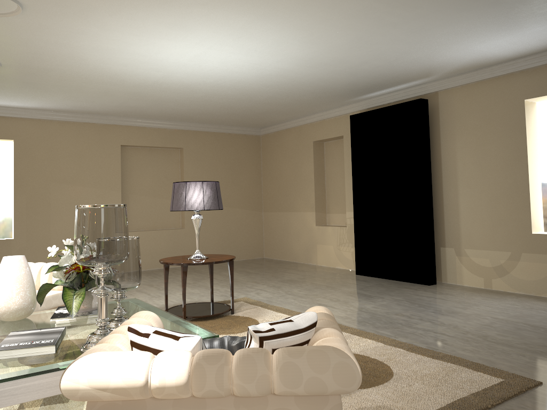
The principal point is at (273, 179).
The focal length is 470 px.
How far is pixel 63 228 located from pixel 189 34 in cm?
411

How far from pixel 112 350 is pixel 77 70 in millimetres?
3978

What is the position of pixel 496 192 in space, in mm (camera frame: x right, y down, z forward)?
(2346, 140, 4977)

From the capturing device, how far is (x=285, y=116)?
24.7ft

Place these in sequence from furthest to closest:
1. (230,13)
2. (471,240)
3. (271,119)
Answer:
(271,119) > (471,240) > (230,13)

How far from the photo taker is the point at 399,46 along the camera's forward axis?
427 centimetres

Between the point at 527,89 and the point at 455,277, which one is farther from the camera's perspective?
the point at 455,277

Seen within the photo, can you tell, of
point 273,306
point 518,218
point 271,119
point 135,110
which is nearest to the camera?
point 273,306

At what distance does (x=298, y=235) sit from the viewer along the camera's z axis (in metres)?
7.76

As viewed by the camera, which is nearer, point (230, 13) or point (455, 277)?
point (230, 13)

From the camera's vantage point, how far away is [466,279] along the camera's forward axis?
5.26 m

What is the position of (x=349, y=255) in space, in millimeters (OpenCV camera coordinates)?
(1085, 1096, 6792)

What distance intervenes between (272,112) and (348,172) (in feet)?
4.83

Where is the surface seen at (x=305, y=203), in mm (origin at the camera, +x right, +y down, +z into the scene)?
(520, 378, 7618)

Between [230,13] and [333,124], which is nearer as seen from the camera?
[230,13]

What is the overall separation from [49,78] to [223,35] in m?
2.27

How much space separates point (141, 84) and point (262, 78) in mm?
1371

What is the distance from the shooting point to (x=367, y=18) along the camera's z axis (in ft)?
11.9

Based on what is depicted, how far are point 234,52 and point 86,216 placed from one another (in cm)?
257

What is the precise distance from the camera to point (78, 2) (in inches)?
126

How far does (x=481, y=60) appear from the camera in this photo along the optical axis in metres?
4.79

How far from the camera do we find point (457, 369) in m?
2.66

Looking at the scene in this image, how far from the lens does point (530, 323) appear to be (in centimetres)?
364
